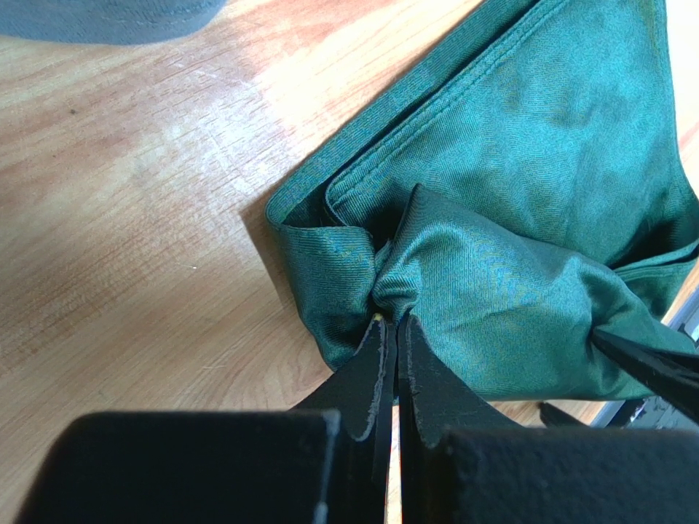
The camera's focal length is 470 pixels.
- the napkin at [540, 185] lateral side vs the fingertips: right
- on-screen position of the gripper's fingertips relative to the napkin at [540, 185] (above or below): below
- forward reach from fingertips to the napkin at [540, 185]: 7.4 centimetres
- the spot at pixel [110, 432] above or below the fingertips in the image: below
